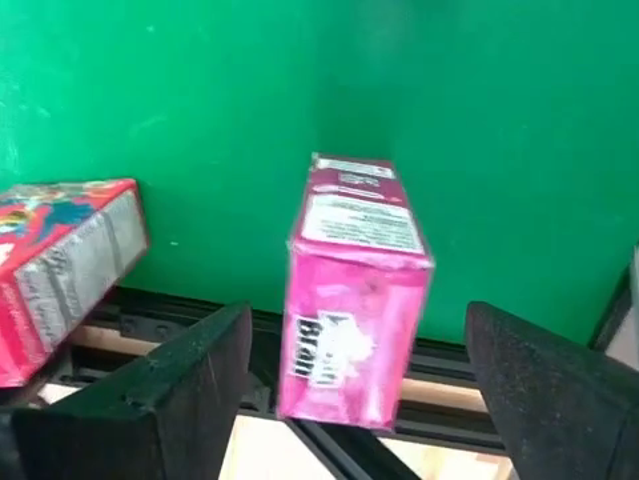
How far does the camera sit from the pink Raisin Bran box at (362, 264)? Round it. Tell me briefly. -> 13 centimetres from the camera.
